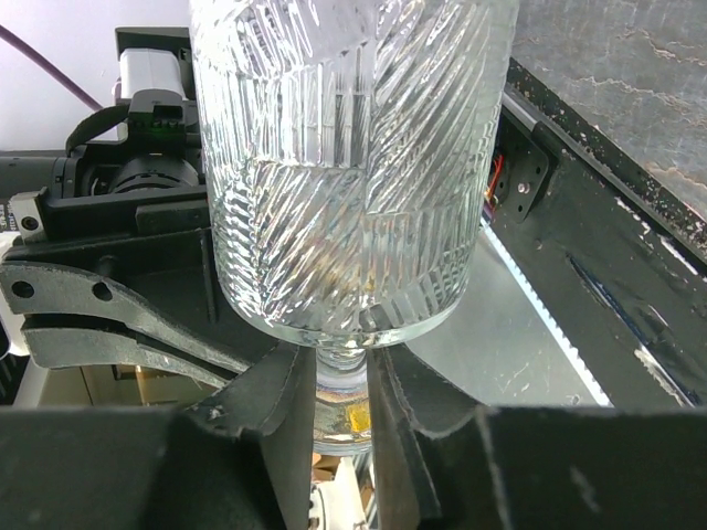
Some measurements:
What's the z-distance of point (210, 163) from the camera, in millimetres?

That's 100 millimetres.

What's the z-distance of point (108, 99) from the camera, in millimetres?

That's 665 millimetres.

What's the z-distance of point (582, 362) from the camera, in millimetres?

That's 373 millimetres.

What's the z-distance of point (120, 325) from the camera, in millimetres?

That's 185 millimetres.

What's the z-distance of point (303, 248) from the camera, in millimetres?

That's 96 millimetres.

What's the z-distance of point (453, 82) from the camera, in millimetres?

That's 85 millimetres.

